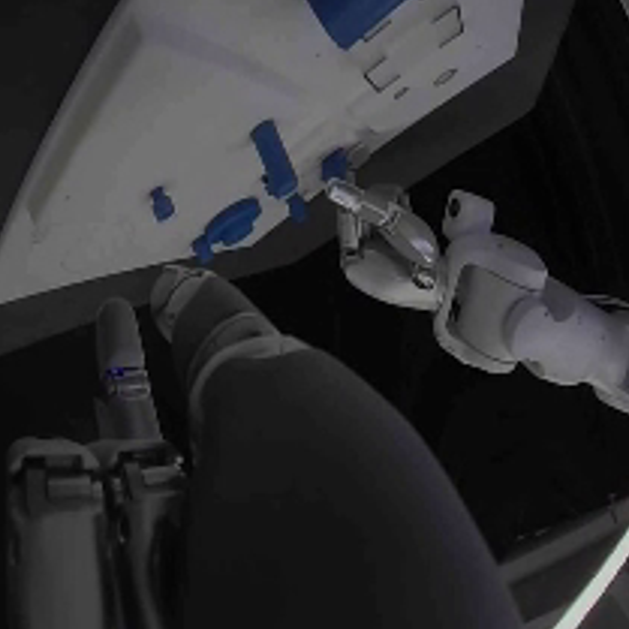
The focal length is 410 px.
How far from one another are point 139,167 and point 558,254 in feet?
4.536

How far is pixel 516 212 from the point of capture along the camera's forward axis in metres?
1.255

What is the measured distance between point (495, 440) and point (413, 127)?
95.1 cm

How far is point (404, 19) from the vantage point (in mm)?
218

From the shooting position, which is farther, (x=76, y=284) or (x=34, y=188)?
(x=76, y=284)

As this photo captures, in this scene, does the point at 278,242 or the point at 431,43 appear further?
the point at 278,242

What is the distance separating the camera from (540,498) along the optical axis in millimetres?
1218

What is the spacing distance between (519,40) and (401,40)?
9.08 inches

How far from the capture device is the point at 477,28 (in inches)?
11.73

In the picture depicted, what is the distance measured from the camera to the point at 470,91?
459 millimetres

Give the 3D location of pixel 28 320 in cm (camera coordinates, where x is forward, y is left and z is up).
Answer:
(32.3, 27.1, 0.4)

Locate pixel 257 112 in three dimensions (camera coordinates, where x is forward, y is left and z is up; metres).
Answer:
(0.233, 0.030, 0.097)

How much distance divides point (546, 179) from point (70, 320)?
1.376 meters

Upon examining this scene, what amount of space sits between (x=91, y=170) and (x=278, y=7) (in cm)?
11.3

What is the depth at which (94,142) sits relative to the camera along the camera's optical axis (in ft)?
0.536

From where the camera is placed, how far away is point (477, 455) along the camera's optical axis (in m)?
1.184

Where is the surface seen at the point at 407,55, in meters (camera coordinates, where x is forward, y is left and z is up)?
(0.251, -0.065, 0.135)

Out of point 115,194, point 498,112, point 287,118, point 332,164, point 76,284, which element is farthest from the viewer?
point 498,112

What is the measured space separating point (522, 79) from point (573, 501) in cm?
120.2

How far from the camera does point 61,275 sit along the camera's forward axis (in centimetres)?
28.4

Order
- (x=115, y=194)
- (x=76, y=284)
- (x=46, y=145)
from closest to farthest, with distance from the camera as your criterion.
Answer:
(x=46, y=145), (x=115, y=194), (x=76, y=284)

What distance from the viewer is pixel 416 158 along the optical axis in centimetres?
62.8

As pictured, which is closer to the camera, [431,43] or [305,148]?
[431,43]
